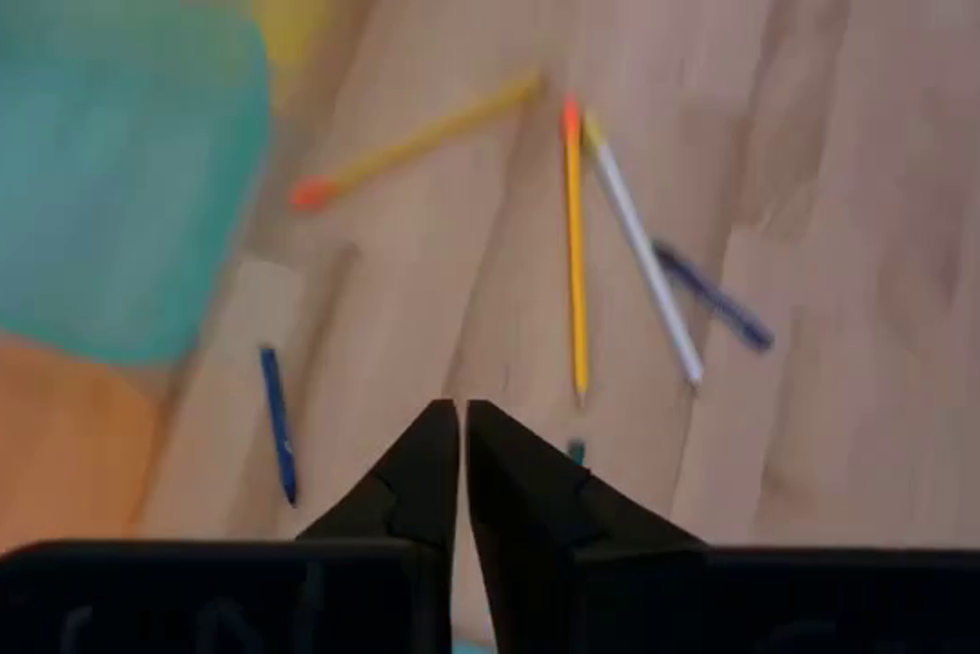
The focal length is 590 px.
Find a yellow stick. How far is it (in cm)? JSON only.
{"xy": [322, 188], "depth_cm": 34.5}
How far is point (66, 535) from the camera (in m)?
0.310
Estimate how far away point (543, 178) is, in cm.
35.5
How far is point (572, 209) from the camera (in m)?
0.349
